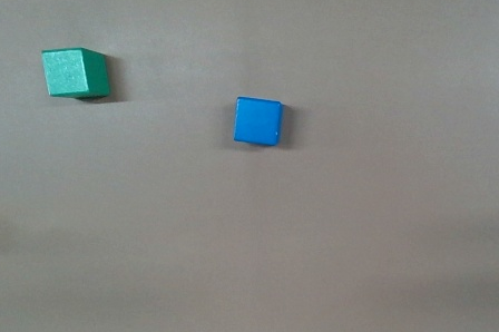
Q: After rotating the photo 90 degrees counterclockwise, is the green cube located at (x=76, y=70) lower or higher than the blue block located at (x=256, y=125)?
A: Lower.
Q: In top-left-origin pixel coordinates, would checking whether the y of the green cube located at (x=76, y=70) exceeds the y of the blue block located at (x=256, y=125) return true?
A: No.
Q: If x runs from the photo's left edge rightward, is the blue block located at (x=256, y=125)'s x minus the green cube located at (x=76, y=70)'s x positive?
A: Yes.
